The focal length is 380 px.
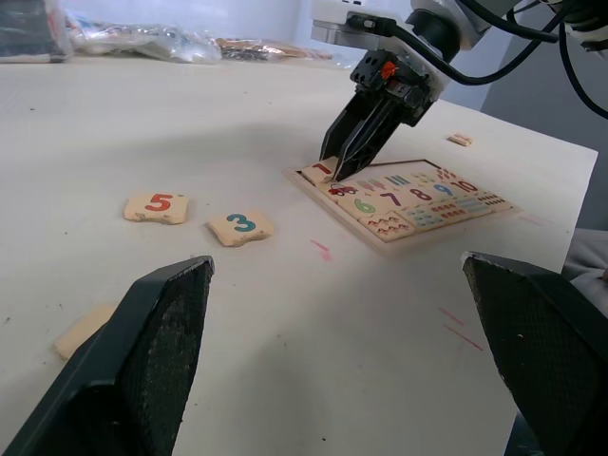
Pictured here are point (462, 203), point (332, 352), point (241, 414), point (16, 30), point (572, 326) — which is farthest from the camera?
point (16, 30)

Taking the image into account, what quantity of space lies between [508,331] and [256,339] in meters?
0.113

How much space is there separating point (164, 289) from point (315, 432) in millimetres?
96

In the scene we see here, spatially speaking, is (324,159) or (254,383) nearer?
(254,383)

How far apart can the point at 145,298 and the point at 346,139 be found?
29.7cm

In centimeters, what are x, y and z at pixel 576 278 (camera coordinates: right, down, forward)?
(63.1, 11.9, 85.4)

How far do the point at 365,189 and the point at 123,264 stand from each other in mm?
200

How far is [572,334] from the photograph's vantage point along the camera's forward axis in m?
0.062

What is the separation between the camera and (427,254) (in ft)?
0.848

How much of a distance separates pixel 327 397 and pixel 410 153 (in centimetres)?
35.1

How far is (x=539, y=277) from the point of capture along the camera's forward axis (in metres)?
0.076

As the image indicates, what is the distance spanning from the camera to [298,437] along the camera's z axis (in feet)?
0.439

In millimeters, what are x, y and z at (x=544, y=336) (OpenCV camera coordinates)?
(45, 20, 68)

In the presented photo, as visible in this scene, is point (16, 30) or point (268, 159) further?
point (16, 30)

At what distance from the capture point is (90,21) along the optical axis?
525 millimetres

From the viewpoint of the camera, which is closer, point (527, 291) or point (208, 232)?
point (527, 291)

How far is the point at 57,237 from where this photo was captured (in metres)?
0.196

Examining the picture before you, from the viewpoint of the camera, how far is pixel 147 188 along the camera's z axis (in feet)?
0.840

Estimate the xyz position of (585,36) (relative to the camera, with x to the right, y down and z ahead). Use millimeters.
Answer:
(236, -160, 309)

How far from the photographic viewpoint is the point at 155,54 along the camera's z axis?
0.587 meters

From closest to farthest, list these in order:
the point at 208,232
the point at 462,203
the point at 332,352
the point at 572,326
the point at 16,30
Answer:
the point at 572,326
the point at 332,352
the point at 208,232
the point at 462,203
the point at 16,30

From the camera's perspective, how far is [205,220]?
0.237 meters

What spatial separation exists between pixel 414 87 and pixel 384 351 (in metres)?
0.205
